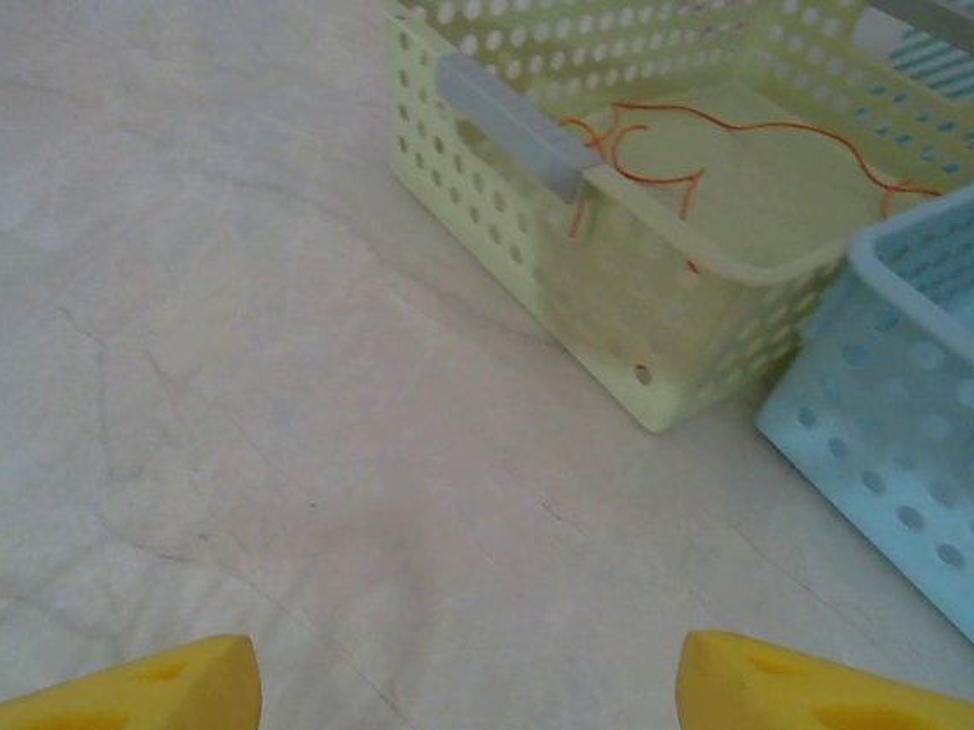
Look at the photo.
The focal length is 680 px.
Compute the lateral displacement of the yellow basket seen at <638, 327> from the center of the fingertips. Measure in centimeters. 5.8cm right
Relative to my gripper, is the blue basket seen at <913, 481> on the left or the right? right
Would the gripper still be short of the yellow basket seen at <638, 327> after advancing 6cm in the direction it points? yes
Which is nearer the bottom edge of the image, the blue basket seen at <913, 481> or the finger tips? the finger tips
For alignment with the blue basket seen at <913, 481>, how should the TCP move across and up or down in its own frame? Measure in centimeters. 13.6cm right, 3.5cm down
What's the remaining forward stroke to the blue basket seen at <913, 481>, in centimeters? 10.5cm
